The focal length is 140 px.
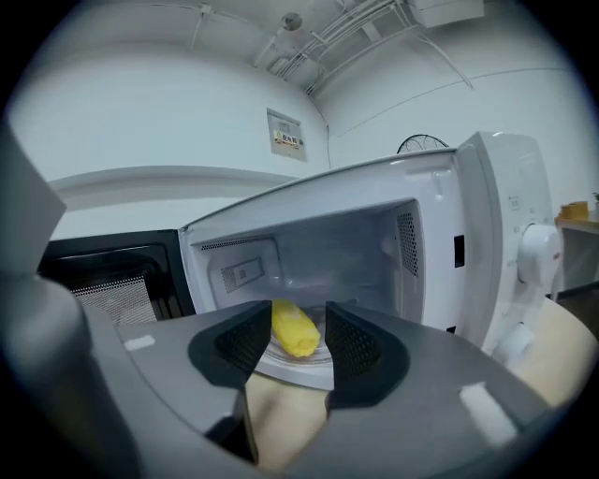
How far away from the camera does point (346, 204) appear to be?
4.00 inches

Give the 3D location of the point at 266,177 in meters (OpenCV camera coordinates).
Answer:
(-0.281, -0.487, 1.104)

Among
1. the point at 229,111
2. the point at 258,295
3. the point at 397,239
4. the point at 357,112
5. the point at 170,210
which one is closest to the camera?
the point at 397,239

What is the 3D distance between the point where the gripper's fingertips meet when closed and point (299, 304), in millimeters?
232

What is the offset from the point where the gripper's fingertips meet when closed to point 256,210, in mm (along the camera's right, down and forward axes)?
(-34, -77, 24)

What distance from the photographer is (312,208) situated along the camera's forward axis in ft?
0.366

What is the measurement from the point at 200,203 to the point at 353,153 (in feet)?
5.205

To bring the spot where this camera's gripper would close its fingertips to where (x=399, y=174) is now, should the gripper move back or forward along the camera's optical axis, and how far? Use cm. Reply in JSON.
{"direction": "back", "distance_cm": 2.3}

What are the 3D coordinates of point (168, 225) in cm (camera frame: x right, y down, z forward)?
(-82.2, -6.3, 69.0)

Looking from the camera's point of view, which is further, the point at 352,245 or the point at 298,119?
the point at 298,119

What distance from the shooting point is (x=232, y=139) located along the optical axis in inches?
34.09

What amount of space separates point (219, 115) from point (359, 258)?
1.319 meters

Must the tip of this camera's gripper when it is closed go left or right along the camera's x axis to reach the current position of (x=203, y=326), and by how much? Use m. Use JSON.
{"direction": "left", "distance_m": 0.041}

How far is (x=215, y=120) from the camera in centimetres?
77.6

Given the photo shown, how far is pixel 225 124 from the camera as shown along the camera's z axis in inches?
32.46

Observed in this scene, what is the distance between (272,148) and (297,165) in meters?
0.273

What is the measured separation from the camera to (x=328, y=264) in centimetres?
38.3

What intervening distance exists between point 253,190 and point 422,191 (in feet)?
3.868

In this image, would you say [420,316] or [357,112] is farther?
[357,112]

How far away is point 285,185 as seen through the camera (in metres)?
0.115

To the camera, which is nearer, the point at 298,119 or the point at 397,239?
the point at 397,239

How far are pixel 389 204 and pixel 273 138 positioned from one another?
1387mm

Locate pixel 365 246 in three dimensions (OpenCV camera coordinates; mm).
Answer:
(163, 26, 335)

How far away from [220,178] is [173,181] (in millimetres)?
330

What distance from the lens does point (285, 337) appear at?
142mm

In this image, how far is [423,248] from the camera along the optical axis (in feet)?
0.277

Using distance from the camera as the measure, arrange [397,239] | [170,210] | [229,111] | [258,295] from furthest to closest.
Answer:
[229,111] > [170,210] > [258,295] > [397,239]
